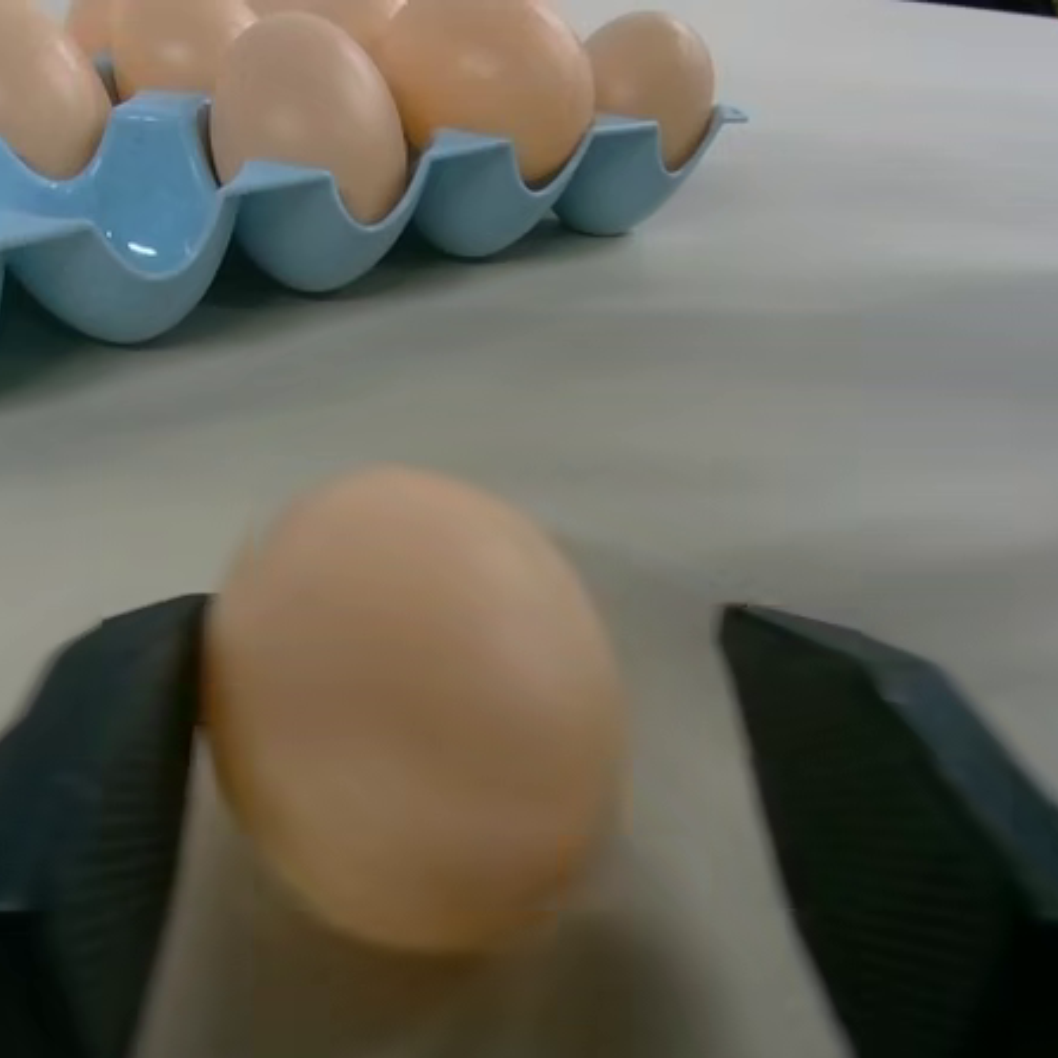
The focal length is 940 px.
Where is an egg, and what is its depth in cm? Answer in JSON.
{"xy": [418, 705], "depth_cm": 8.4}
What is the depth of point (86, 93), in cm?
20.3
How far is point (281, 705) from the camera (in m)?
0.087
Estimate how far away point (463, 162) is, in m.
0.205
